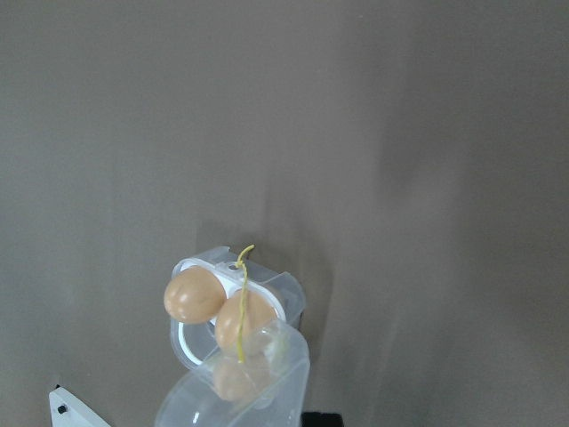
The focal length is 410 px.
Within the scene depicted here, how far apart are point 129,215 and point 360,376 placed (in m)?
0.249

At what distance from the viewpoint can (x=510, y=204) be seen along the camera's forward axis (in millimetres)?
212

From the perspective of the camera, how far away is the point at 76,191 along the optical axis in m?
0.426

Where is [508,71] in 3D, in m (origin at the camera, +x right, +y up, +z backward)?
(0.107, 0.068, -0.198)

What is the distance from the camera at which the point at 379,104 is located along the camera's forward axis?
0.772 feet

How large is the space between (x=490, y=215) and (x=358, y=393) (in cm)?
16.1

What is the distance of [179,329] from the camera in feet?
1.118

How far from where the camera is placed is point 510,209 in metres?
0.213

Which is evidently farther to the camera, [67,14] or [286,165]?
[67,14]

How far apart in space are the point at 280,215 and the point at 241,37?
12.3cm

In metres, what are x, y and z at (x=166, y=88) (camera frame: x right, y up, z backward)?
(-0.093, 0.096, -0.320)

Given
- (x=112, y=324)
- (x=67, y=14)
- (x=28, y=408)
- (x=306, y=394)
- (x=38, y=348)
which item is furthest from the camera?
(x=28, y=408)

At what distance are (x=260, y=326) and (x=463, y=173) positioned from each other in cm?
15.3

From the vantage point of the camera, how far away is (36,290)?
1.758ft

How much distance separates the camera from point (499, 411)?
0.801 feet

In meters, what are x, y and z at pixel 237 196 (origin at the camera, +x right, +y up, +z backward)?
(-0.036, 0.012, -0.310)

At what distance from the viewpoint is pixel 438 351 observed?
0.837 feet

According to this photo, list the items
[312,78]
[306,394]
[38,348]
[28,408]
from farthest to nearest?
1. [28,408]
2. [38,348]
3. [306,394]
4. [312,78]

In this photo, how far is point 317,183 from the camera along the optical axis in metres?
0.270

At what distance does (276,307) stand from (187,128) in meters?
0.154

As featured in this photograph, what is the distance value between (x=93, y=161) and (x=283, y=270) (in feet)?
0.735

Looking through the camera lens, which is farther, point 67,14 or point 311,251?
point 67,14
